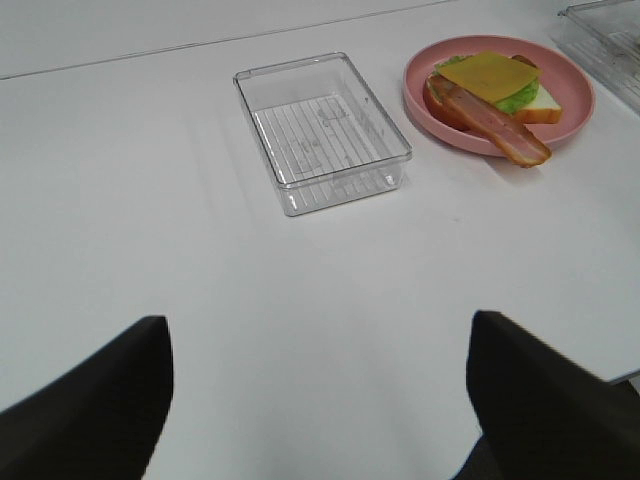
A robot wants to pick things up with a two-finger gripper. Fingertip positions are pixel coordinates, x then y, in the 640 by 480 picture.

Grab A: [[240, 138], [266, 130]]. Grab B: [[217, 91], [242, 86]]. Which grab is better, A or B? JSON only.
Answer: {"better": "A", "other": "misses"}

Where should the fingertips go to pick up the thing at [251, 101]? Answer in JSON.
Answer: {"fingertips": [[248, 154], [273, 148]]}

